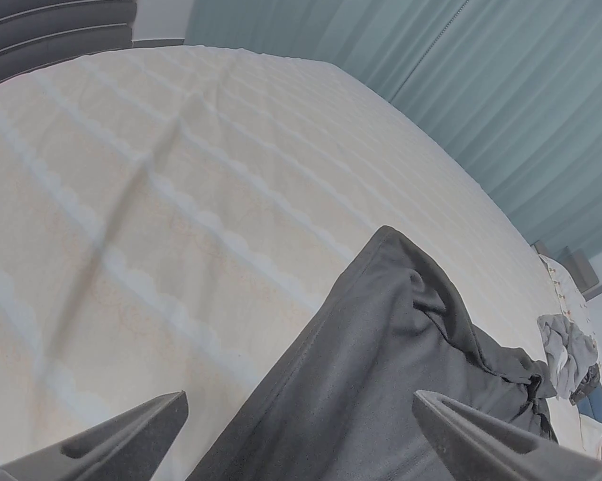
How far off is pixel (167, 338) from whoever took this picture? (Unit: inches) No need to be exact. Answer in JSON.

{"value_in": 5}

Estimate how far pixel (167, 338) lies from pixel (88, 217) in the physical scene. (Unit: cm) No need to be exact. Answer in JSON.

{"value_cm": 11}

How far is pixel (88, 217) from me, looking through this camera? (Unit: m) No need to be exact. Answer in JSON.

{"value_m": 0.15}

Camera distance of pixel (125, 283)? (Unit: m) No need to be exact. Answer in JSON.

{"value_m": 0.14}

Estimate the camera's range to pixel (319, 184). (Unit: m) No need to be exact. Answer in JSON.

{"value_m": 0.30}

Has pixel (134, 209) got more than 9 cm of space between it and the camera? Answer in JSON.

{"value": true}

